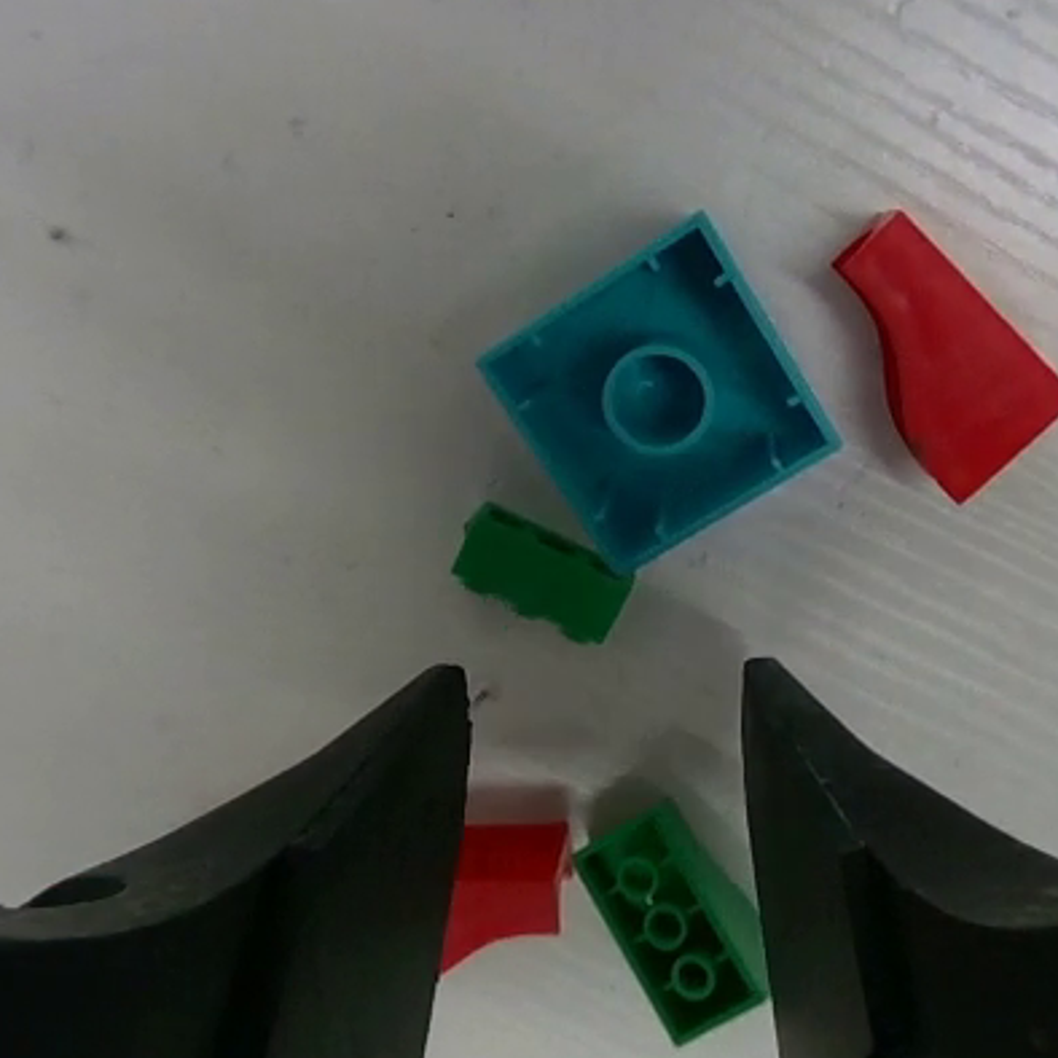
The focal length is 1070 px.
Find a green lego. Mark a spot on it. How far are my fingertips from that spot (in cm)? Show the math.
Where the fingertips would meet: at (604, 685), depth ≈ 14.9 cm
Green lego: at (686, 930), depth ≈ 15.6 cm
Forward = object depth - fingertip depth = 15.6 - 14.9 = 0.7 cm
Right of the fingertips ≈ 1.2 cm
Down from the fingertips ≈ 3.7 cm
Total distance = sqrt(forward^2 + right^2 + down^2) = sqrt(0.7^2 + 1.2^2 + 3.7^2) = 4.0 cm
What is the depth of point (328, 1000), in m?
0.084
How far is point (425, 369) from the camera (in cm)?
14.7
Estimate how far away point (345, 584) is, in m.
0.158
